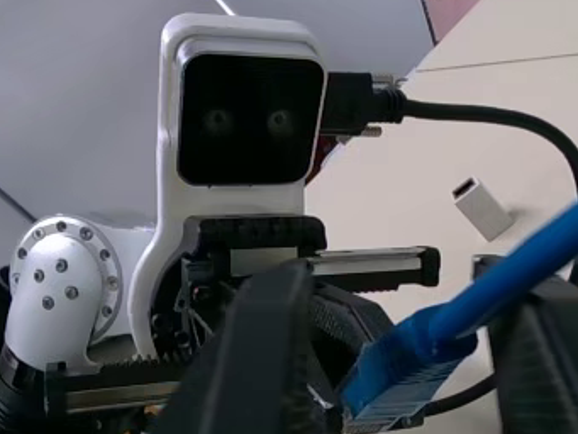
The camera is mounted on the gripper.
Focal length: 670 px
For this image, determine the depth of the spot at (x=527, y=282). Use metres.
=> About 0.074m.
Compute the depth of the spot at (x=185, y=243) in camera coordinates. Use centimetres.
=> About 19.9cm.
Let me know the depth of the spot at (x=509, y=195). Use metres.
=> About 0.408m.
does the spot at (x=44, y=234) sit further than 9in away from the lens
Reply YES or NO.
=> YES.
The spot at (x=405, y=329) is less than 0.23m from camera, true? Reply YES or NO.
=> YES.
